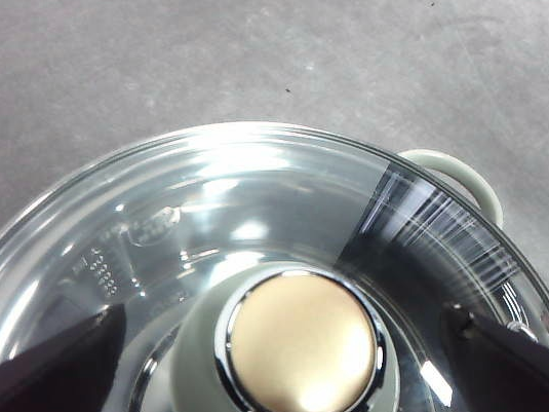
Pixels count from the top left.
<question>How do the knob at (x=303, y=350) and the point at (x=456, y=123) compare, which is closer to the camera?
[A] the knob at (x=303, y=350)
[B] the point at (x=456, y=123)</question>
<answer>A</answer>
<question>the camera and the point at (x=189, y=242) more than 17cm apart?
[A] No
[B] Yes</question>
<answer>B</answer>
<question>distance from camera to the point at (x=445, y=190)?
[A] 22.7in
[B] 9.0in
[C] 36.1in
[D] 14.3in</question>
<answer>B</answer>
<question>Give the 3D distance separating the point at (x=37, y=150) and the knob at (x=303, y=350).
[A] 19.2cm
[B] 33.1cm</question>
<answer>B</answer>
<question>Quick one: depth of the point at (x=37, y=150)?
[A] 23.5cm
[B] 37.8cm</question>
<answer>B</answer>
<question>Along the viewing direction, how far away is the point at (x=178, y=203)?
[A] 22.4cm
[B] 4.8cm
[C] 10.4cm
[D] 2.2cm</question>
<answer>A</answer>
